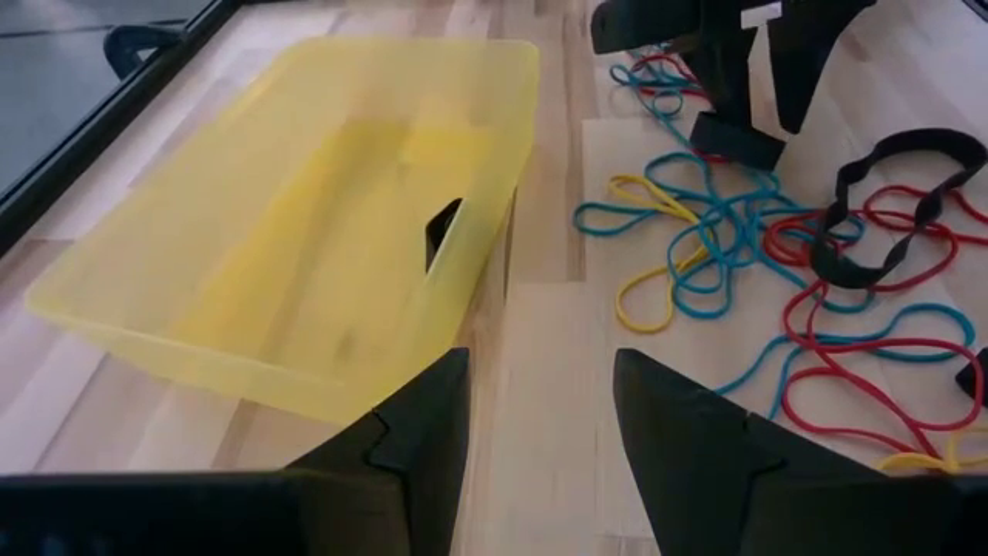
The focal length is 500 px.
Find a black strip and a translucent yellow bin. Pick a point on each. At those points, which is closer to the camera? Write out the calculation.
Black strip: pixel (856, 277), depth ~ 25.0 cm
Translucent yellow bin: pixel (249, 283), depth ~ 30.6 cm
Depths: 25.0 < 30.6
Closer: black strip
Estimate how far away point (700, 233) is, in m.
0.278
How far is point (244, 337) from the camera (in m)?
0.280
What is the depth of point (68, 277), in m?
0.238
